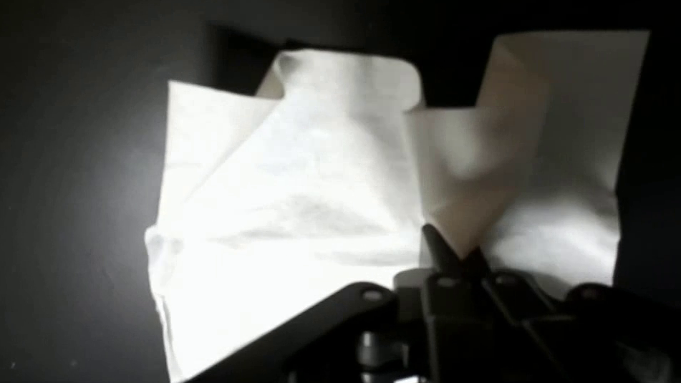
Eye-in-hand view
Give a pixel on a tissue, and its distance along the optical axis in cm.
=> column 315, row 160, 16.1 cm
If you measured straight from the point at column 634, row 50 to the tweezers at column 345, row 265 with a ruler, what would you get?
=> I don't see any tweezers in this image.
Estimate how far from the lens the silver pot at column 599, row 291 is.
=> I can't spot any silver pot.
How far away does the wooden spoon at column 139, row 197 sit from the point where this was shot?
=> I don't see the wooden spoon anywhere in the frame.
